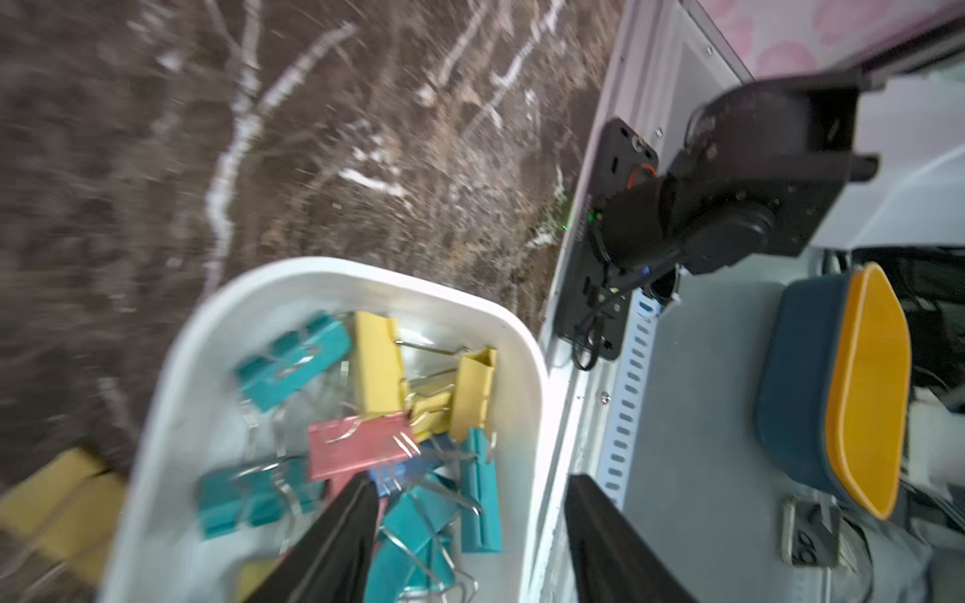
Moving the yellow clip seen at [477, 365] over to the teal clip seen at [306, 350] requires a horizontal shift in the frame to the left.
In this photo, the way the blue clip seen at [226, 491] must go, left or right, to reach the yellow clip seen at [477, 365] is right.
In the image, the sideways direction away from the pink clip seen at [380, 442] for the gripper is right.
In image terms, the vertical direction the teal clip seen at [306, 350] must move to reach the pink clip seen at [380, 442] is down.
